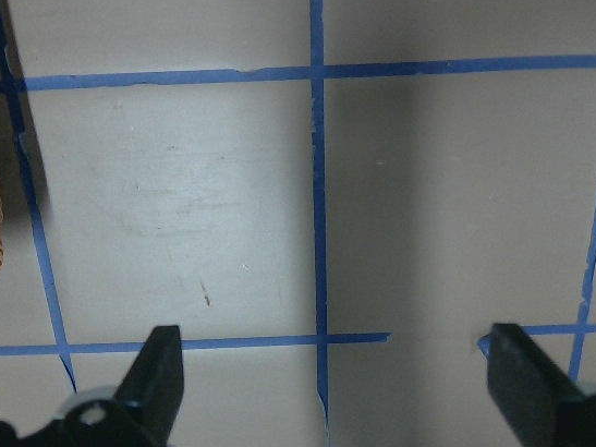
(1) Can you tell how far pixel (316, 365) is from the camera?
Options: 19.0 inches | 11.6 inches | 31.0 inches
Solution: 19.0 inches
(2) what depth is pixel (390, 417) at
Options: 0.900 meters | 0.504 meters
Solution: 0.504 meters
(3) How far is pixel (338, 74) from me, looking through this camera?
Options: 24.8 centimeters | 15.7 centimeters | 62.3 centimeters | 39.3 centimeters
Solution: 39.3 centimeters
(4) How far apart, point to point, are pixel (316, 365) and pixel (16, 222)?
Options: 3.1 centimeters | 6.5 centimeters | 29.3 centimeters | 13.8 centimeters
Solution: 29.3 centimeters
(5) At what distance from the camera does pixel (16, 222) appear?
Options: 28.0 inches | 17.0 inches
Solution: 17.0 inches
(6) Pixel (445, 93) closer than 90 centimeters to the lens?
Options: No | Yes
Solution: Yes
